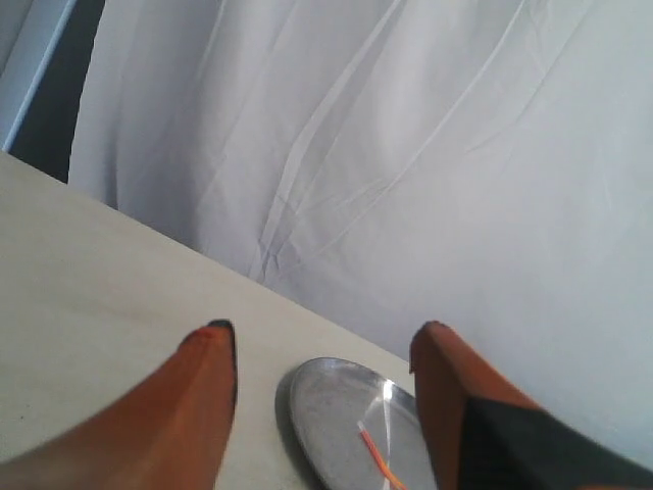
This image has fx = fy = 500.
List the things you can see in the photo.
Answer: A round metal plate, a thin orange object on it, a pale tabletop, a white curtain and two orange gripper fingers are in view.
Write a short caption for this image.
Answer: Gripper reaching toward a metal plate
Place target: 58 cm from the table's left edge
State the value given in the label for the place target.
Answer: The label gives 58 cm.
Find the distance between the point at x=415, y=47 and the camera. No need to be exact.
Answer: 70 centimeters
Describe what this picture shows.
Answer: Two orange gripper fingers point toward a shiny metal plate holding a thin orange object on a pale tabletop, with a white curtain hanging behind.
